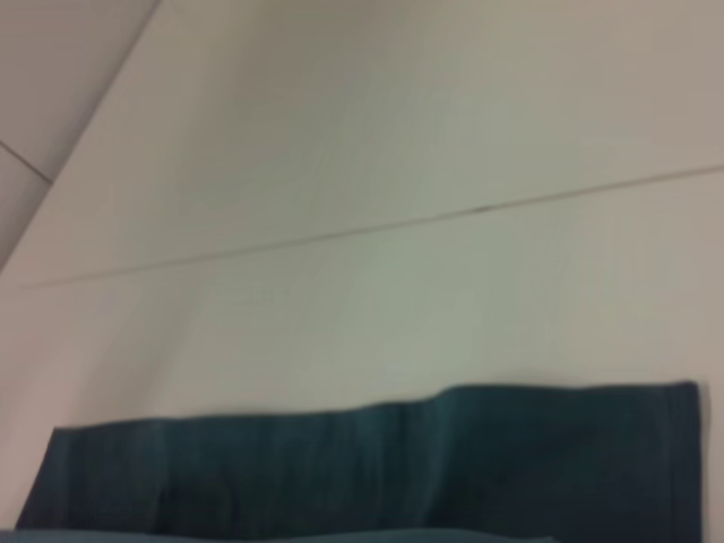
**Question:** Is the point at [145, 22] set back farther from the camera than the point at [479, 454]? (yes/no)
**Answer:** Yes

**Question:** quick check: the point at [175, 40] or the point at [94, 203] closer to cam? Reply in plain English.
**Answer:** Should be the point at [94, 203].

**Question:** I need the actual distance from the point at [493, 274] to the point at [145, 22], not the on-screen one. In centimeters, please. Reply in plain English.
**Answer:** Approximately 104.1 cm.

**Question:** Distance between the point at [94, 203] and the point at [42, 327] please
In centimeters, please. Reply in plain English.
**Answer:** Looks like 20.8 cm.

